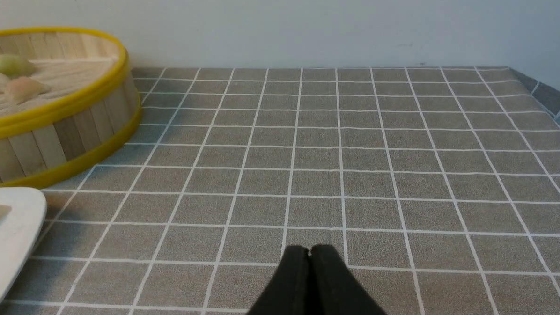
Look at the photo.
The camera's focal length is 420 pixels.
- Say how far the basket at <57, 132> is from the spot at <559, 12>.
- about 602 millimetres
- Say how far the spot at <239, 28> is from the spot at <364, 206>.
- about 335 millimetres
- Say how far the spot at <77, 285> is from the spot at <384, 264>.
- about 218 millimetres
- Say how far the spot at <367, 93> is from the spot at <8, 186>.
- about 395 millimetres
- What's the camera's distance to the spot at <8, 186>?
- about 378 millimetres
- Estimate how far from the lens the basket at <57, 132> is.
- about 383 millimetres
